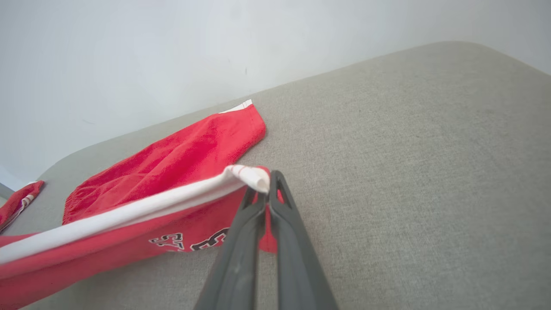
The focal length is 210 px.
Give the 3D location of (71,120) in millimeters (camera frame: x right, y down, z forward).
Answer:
(-652, -108, 656)

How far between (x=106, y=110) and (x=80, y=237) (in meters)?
0.676

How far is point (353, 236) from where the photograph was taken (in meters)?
0.172

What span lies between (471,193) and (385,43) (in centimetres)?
45.1

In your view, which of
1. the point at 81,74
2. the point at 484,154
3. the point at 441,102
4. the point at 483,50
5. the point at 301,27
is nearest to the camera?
the point at 484,154

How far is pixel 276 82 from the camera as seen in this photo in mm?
566

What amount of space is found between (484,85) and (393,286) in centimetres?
27.0

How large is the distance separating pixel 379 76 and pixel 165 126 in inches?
15.89

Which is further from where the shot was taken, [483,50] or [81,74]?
[81,74]

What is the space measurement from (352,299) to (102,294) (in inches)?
9.38

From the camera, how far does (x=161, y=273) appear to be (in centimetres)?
19.9

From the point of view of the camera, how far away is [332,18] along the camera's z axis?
1.514 ft

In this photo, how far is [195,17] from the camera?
1.526ft

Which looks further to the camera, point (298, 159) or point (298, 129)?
point (298, 129)

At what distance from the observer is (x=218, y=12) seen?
0.458m

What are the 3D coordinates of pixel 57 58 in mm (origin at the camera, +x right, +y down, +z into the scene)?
(-570, -252, 524)

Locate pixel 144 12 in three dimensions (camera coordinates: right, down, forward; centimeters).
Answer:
(-28.9, -31.8, 45.8)

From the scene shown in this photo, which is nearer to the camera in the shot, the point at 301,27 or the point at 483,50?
the point at 483,50

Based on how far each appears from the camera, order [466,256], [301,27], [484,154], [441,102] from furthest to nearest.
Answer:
1. [301,27]
2. [441,102]
3. [484,154]
4. [466,256]

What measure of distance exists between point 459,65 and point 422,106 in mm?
126

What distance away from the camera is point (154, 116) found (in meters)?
0.641

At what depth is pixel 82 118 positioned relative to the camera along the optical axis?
0.648 metres

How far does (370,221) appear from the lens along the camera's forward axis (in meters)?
0.175
